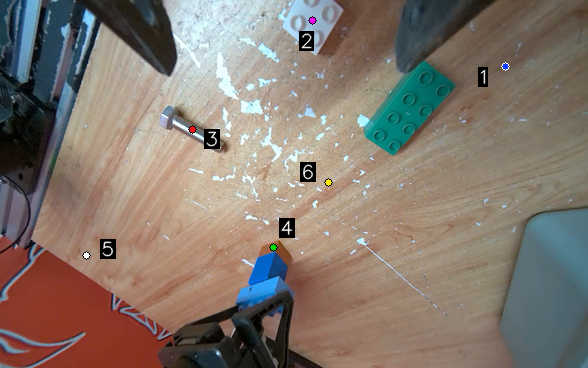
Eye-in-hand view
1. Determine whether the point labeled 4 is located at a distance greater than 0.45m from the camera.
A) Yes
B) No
B
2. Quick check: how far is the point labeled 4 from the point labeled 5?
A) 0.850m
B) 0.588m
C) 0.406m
C
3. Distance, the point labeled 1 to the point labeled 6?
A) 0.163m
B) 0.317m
A
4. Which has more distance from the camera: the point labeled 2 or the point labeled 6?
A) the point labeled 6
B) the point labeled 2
A
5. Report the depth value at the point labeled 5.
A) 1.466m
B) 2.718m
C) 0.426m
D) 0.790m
C
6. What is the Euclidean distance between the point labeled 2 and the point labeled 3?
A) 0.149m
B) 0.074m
A
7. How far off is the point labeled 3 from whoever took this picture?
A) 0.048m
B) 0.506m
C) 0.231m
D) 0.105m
C
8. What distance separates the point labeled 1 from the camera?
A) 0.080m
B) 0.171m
B
